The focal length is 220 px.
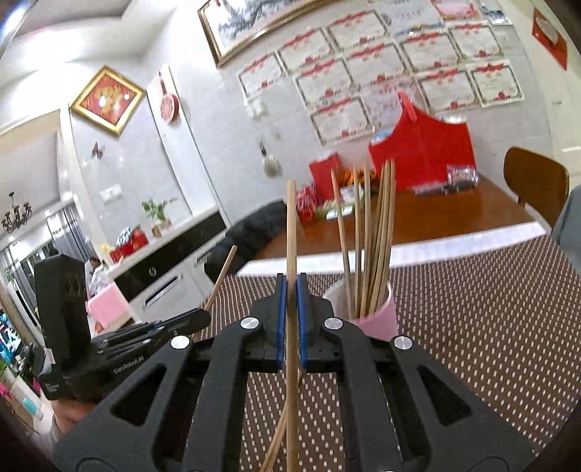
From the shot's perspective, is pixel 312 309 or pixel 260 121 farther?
pixel 260 121

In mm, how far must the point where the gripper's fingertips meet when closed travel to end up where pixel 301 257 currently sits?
478

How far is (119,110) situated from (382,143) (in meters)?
1.771

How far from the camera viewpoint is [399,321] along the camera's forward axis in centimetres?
27.9

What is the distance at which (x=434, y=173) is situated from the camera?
2.245ft

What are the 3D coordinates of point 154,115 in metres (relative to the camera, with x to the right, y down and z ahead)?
(-1.106, -0.883, 1.410)

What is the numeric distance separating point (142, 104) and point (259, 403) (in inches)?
79.08

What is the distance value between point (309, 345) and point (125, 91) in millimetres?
2033

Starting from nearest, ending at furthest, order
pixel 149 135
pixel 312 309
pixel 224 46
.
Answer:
pixel 312 309, pixel 224 46, pixel 149 135

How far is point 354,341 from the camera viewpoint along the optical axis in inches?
2.70

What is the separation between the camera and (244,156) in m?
1.265

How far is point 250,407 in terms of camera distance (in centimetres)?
22.8

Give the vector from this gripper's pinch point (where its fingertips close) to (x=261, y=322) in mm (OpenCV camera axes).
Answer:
(-12, 1, -50)

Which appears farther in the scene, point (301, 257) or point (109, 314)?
point (109, 314)

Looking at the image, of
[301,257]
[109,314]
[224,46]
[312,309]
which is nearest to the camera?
[312,309]

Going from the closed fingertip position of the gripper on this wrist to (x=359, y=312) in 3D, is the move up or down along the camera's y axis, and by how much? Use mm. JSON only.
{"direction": "down", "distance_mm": 65}

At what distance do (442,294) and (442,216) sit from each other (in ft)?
0.941

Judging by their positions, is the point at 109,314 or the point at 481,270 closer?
the point at 481,270

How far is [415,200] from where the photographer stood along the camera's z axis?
0.655 m

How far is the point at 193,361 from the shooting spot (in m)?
0.061

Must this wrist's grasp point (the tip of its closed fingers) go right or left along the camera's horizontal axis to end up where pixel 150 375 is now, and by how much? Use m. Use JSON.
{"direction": "left", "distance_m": 0.045}

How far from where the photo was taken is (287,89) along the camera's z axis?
979 mm

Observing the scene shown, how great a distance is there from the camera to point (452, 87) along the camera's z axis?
634mm

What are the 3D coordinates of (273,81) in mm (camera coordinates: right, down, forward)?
(-91, -741, 985)

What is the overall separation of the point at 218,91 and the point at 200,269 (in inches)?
43.81

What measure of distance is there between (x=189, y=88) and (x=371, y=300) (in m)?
1.619

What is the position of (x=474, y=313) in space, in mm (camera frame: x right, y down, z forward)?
(253, 122, 213)
